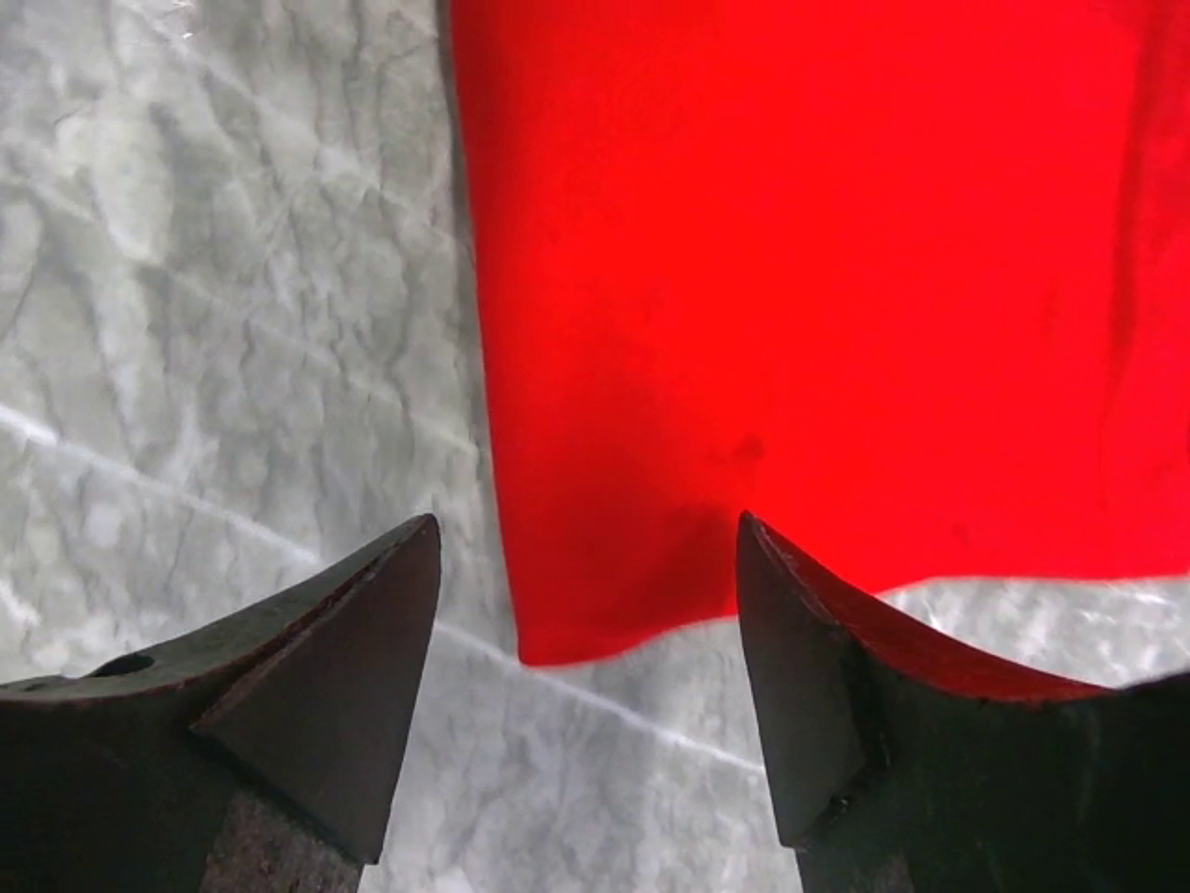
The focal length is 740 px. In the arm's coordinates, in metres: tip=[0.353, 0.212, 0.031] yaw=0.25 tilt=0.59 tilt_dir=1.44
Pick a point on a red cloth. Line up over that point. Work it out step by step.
Red cloth: pixel (837, 268)
Going straight down, the gripper lands at: (571, 506)
Error right in the image ≈ 0.057 m
Error up in the image ≈ 0.050 m
Image right, in the arm's axes = (cos(yaw), sin(yaw)) = (cos(0.25), sin(0.25)) = (0.969, 0.247)
Image up, in the arm's axes = (-sin(yaw), cos(yaw)) = (-0.247, 0.969)
Move = error right × image right + error up × image up = 0.057 × (0.969, 0.247) + 0.050 × (-0.247, 0.969) = (0.043, 0.063) m
Goal = tip + move = (0.353, 0.212) + (0.043, 0.063) = (0.396, 0.275) m
Distance to move = √(0.043² + 0.063²) = 0.076 m
Lined up before moving (within 0.02 m)? 0.076 ≥ 0.02, so no
